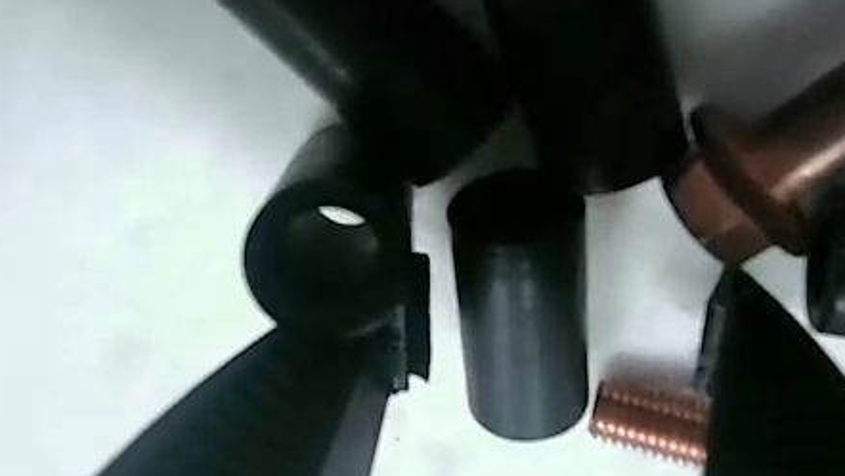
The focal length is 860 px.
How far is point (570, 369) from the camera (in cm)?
11.5
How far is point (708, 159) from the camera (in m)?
0.094
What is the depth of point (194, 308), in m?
0.141
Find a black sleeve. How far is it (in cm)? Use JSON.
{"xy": [519, 304], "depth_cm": 10.7}
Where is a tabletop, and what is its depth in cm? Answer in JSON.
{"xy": [23, 85], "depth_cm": 12.6}
